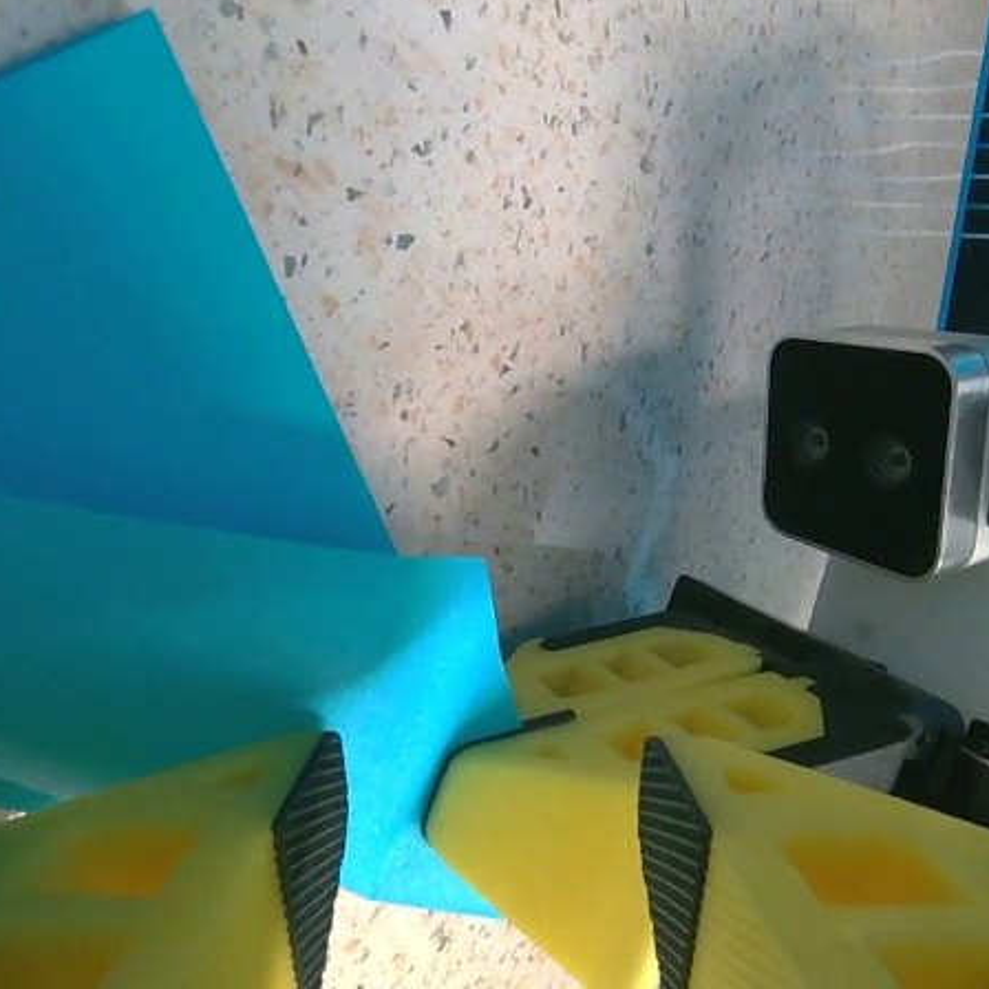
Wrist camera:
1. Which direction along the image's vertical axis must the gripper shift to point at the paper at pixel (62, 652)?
The gripper should go up.
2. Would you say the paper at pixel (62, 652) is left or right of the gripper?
I'm going with left.
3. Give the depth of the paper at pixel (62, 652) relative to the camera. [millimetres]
I'd estimate 76 mm.
